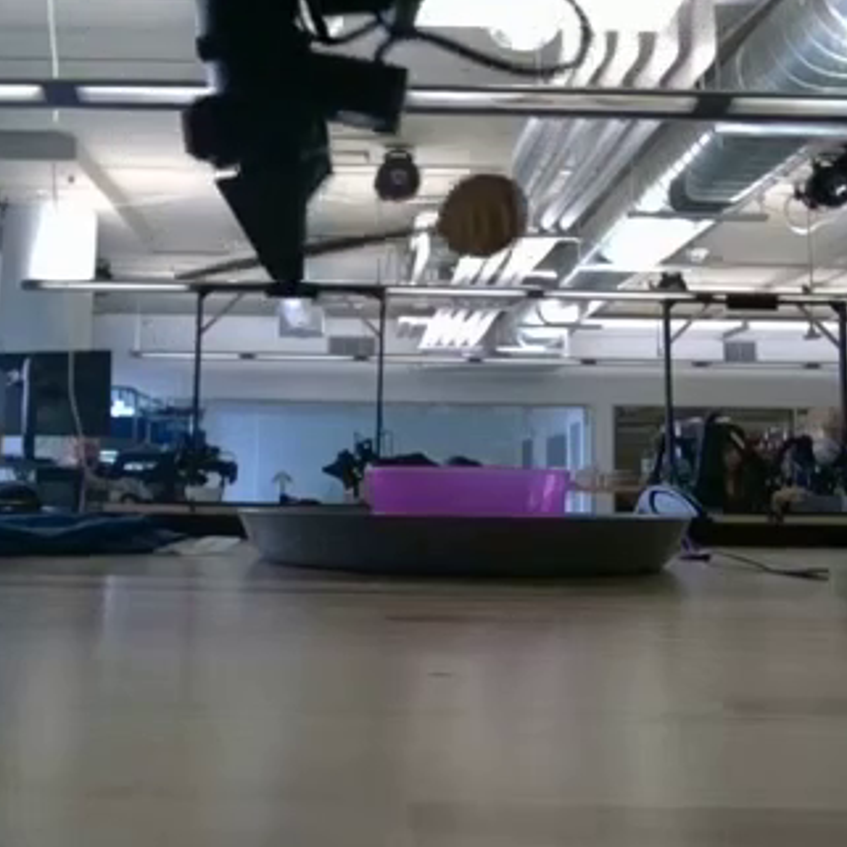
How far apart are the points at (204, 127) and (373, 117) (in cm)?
10.7
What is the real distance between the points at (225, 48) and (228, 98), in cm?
7.9
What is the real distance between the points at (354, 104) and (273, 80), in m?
0.047
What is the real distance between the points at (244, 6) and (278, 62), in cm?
3.4
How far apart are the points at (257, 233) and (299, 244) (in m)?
0.025
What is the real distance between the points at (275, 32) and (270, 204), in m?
0.091
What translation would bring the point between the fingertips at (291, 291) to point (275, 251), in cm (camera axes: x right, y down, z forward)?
-0.8, -2.1, -1.5
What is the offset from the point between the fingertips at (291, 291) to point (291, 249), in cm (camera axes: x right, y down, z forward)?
0.1, -2.2, -1.5
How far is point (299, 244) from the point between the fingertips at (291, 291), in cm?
3.1
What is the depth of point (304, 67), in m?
0.470
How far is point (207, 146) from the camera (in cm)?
41.6
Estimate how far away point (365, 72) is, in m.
0.473
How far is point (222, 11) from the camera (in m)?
0.469
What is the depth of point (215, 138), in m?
0.415
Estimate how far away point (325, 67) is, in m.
0.474
